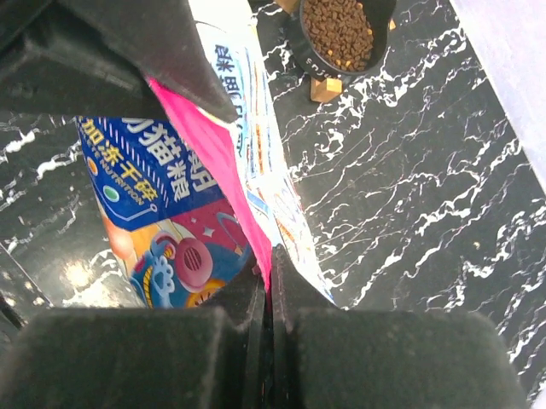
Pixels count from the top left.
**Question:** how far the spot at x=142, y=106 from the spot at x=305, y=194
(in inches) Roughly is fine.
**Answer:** 14in

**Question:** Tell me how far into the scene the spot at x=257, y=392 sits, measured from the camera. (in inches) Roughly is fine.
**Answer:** 3in

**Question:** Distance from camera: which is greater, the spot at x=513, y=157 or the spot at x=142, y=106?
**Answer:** the spot at x=513, y=157

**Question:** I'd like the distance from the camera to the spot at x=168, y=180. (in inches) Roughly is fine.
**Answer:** 7in

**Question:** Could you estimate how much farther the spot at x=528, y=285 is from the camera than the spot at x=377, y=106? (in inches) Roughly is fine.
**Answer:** 4in

